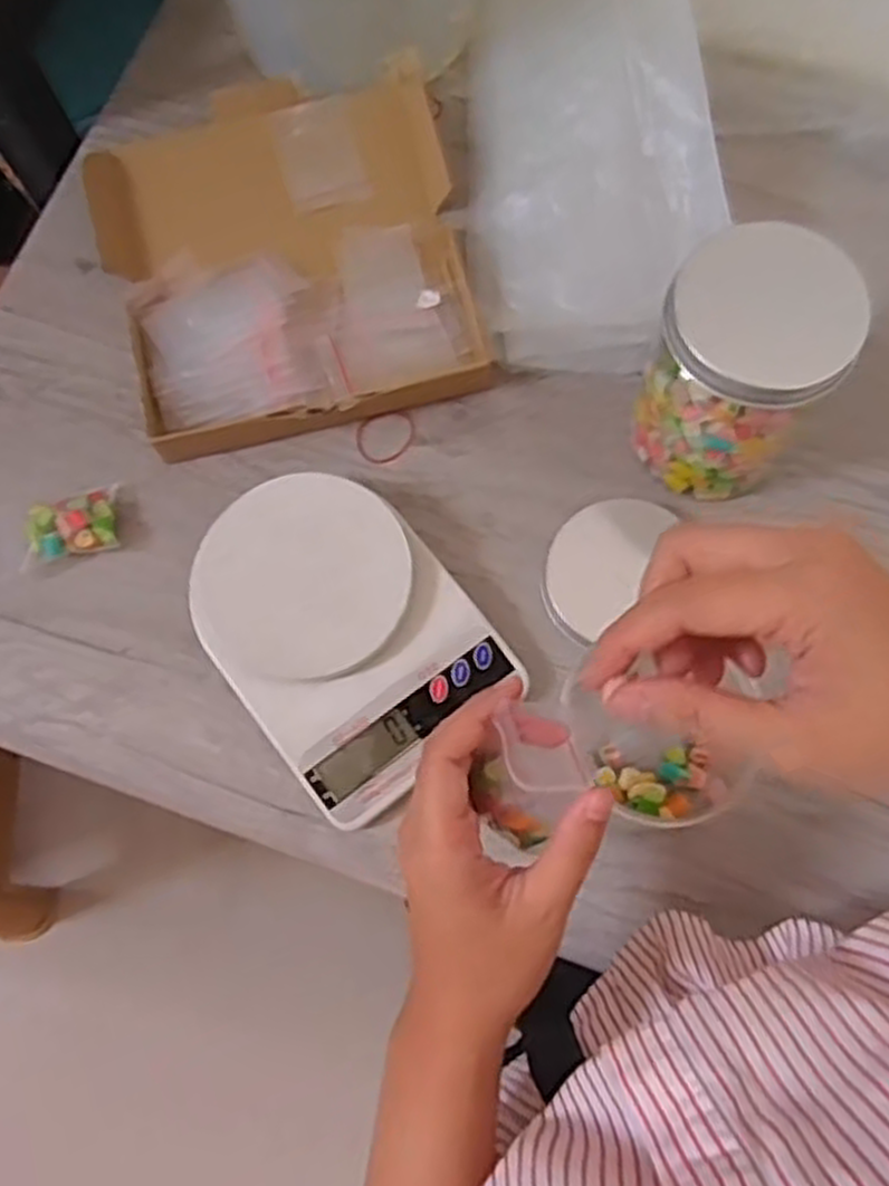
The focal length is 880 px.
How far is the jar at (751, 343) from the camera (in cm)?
44.9
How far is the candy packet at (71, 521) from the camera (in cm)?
51.1
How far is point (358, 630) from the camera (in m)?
0.46
